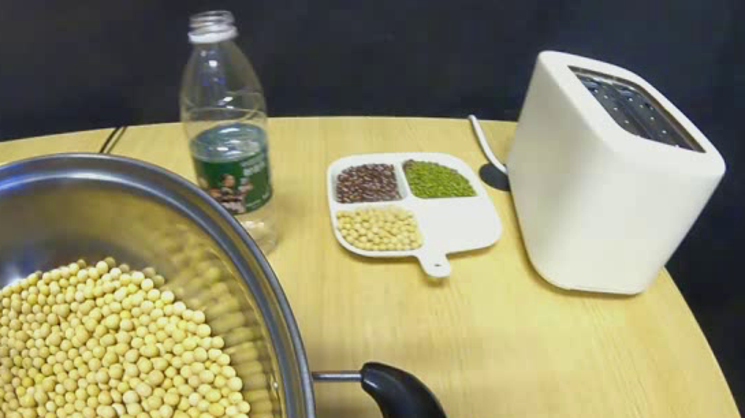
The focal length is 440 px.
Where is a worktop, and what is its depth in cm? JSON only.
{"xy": [559, 379], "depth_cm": 26.5}
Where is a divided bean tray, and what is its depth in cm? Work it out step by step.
Pixel: (409, 206)
Edges: (331, 220), (497, 212)
Size in the image = √((497 - 331)² + (220 - 212)²) = 166 px
Real size ≈ 15.4 cm
Distance = focal length × real size / size in the image = 440 × 15.4 / 166 = 40.8 cm
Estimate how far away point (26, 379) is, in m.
0.16
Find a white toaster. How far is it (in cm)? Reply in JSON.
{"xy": [607, 174], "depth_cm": 25.0}
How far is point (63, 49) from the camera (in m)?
0.47
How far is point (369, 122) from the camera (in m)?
0.57
